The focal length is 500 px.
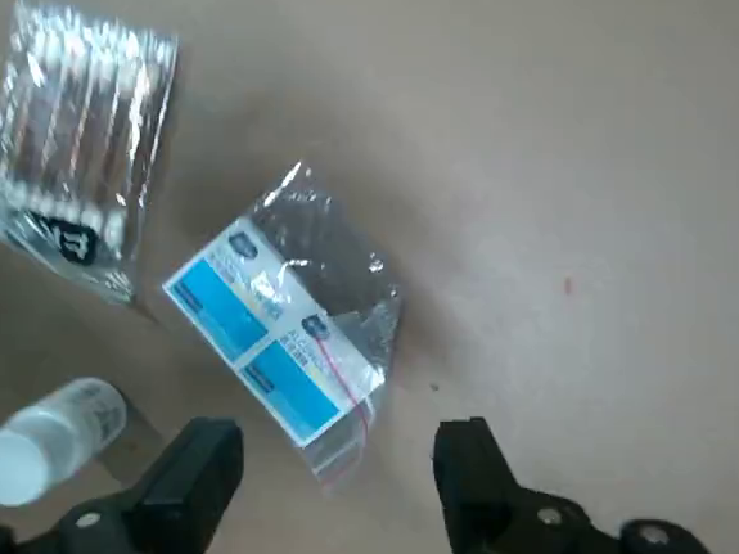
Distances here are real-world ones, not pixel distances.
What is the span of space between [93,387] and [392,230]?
16.7 centimetres

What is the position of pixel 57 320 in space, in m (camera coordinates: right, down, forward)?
(-0.156, 0.022, 0.247)

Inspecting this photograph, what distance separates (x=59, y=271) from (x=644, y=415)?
30.2 centimetres

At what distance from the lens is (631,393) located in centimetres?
25.0

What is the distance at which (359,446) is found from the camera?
25.4 cm

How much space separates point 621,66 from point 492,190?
8.2cm

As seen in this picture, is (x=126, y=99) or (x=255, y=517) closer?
(x=126, y=99)

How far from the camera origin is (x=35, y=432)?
197mm

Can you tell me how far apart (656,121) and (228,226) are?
0.690 ft

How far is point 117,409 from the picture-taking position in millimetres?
239

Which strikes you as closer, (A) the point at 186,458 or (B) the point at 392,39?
(A) the point at 186,458

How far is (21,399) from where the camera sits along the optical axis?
0.252m

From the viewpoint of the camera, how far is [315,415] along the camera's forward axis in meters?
0.252

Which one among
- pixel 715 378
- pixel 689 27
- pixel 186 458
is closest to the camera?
pixel 186 458

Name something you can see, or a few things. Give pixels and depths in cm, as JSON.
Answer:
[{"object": "bottle", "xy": [40, 442], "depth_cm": 19.4}, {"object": "blue-and-white packet", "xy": [294, 329], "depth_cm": 24.7}, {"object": "swab packet", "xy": [77, 138], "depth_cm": 23.6}]

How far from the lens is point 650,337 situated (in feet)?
0.807

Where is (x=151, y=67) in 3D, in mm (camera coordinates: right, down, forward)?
(-102, -98, 232)

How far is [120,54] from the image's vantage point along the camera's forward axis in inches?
9.09
